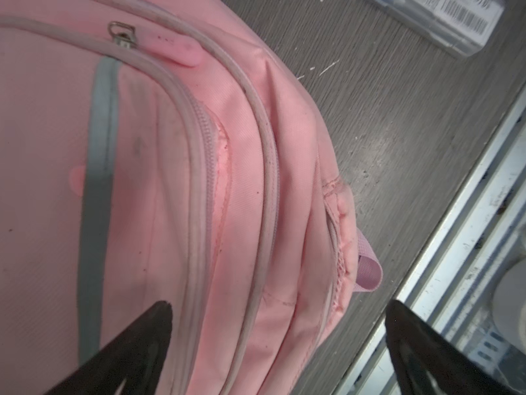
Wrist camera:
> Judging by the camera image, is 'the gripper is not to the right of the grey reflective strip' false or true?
False
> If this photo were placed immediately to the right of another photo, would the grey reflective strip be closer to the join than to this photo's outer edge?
Yes
